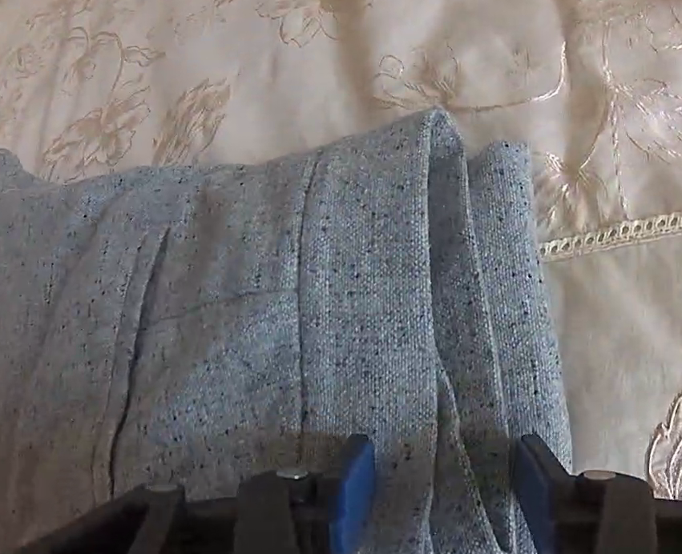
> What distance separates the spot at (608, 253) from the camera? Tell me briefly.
Close to 7.0 inches.
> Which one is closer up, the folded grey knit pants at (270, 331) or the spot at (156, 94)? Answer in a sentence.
That would be the folded grey knit pants at (270, 331).
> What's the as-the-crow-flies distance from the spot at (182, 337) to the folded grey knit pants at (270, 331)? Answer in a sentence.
That's roughly 1.4 inches.
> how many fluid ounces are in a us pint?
16 fluid ounces
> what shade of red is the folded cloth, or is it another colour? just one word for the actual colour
grey-blue
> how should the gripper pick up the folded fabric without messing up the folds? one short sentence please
pinch all the folded layers together gently and lift slowly so they stay stacked.
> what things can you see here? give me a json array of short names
["folded speckled cloth", "embroidered bedspread", "gripper jaws"]
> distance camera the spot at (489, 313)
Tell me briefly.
Depth: 6.0 inches.
